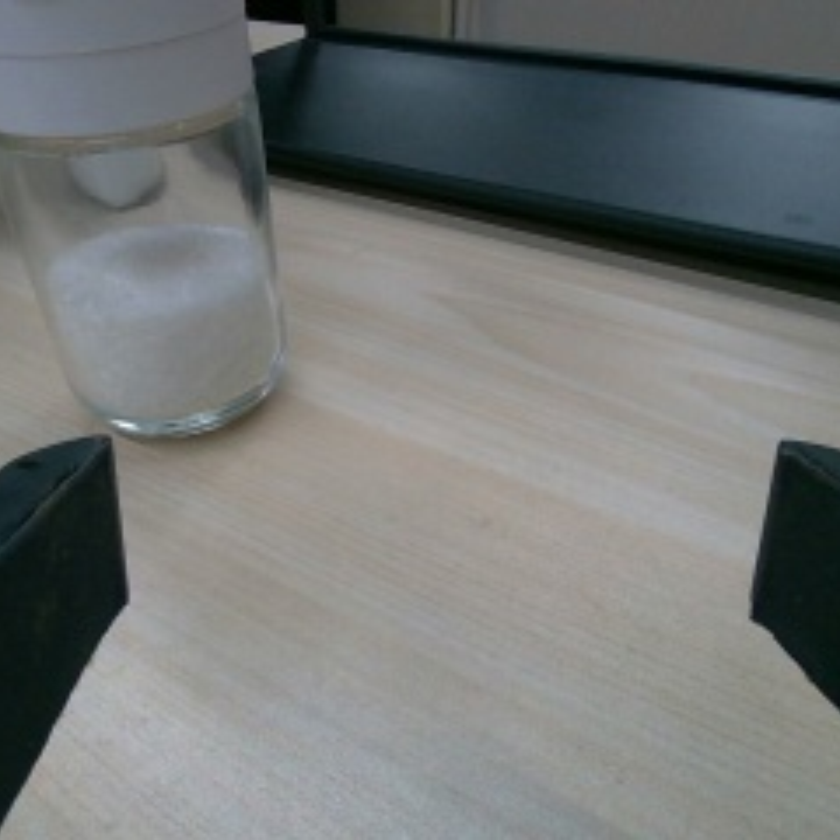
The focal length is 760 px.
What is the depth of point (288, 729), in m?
0.137
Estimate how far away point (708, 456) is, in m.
0.189
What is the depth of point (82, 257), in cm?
16.1
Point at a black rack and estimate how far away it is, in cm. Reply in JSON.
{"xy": [827, 183], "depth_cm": 29.2}
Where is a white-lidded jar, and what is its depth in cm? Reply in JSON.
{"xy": [106, 82], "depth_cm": 13.7}
